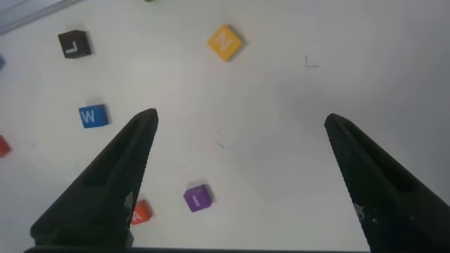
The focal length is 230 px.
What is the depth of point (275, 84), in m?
0.274
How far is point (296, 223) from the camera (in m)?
0.315
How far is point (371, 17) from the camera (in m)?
0.240
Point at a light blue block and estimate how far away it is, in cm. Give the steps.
Position in the image: (93, 113)
Edge pixels: (81, 118), (106, 114)
Size in pixels = √((106 − 81)² + (118 − 114)²) = 25 px
Actual size ≈ 3.4 cm
Depth = focal length × actual size / size in pixels = 230 × 3.4 / 25 = 31.3 cm
